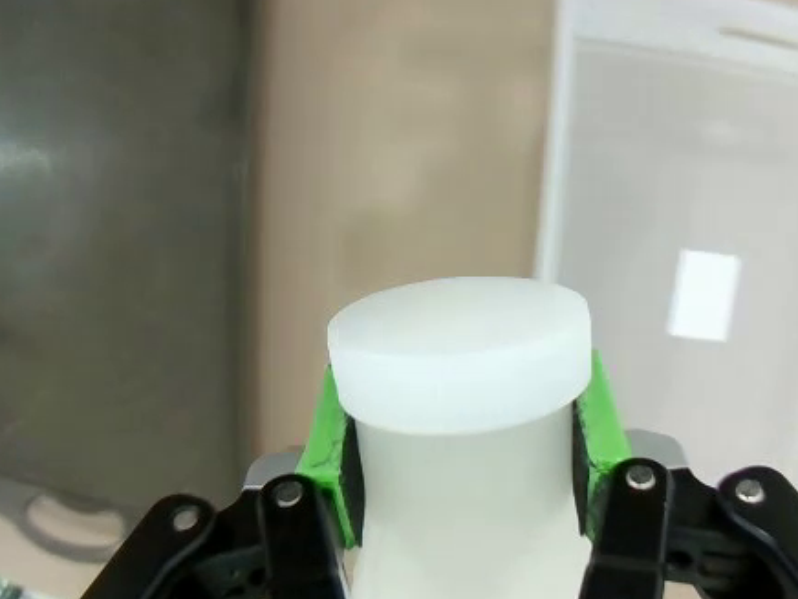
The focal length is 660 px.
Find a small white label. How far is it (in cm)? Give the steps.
Position in the image: (705, 277)
Edges: (697, 338), (711, 253)
Size in pixels = √((711 - 697)² + (338 - 253)²) = 86 px
True size ≈ 5.1 cm
Distance from the camera = focal length · true size / size in pixels = 660 · 5.1 / 86 = 39.1 cm
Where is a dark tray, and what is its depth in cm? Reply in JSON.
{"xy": [72, 206], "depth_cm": 36.1}
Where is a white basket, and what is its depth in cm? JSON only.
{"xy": [745, 151], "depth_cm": 35.8}
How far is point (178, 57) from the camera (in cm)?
34.6
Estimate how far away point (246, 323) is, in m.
0.370
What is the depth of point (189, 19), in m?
0.342
